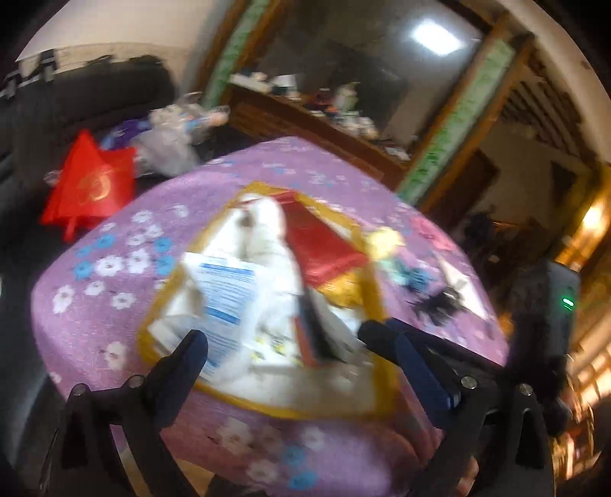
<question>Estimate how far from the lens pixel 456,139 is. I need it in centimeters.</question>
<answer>113.4 centimetres</answer>
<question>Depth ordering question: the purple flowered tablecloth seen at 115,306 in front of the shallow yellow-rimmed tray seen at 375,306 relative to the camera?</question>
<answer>Yes</answer>
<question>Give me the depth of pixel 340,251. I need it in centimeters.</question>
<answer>25.3 centimetres</answer>
